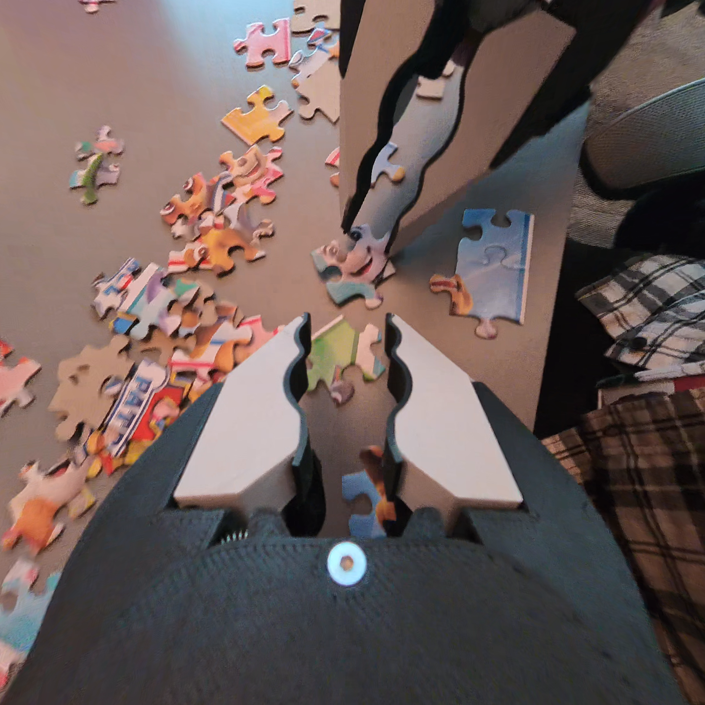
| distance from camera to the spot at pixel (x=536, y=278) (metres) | 0.171 |
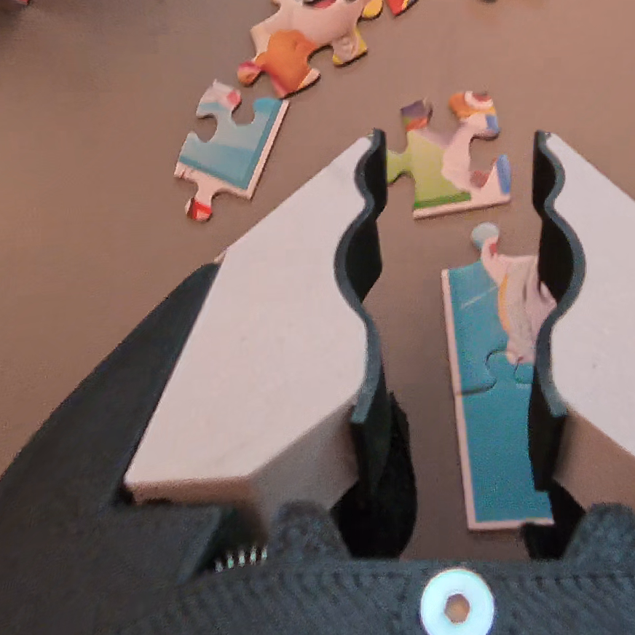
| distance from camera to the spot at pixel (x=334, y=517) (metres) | 0.196 |
